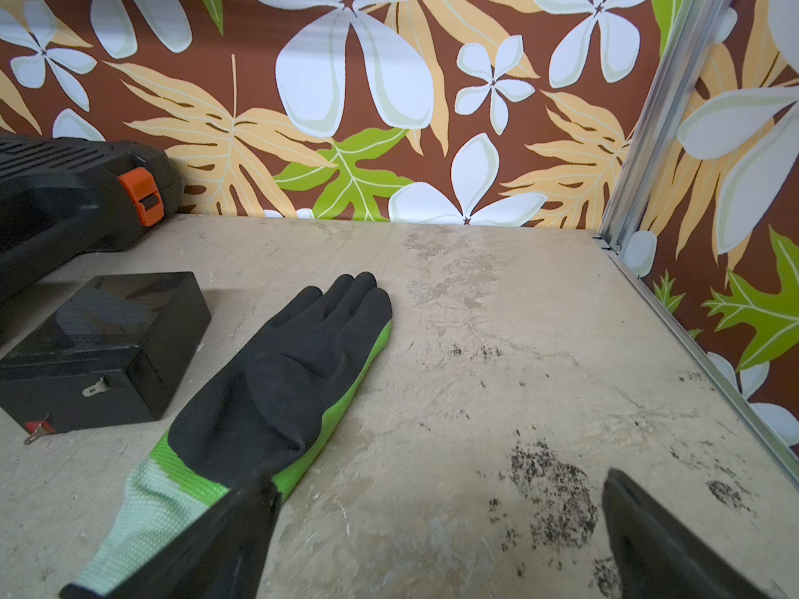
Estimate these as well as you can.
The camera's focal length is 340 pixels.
Estimate how far the dark speckled stain seen at (550, 481) sits to the left or right of the gripper tips.
Options: right 7.0 cm | left 7.0 cm
Answer:
right 7.0 cm
how far sideways is the black-and-green work glove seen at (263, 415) from the tool tip
Options: left 10.3 cm | right 10.3 cm
Answer:
left 10.3 cm
From the fingertips, how far forward (along the gripper axis) is the black-and-green work glove?
Options: 15.2 cm | 8.9 cm | 3.1 cm | 5.2 cm
Answer:
8.9 cm
By how much should the gripper move forward to bring its tips level with the dark speckled stain seen at (550, 481)?
Options: 3.5 cm | 7.5 cm | 16.0 cm
Answer:
7.5 cm
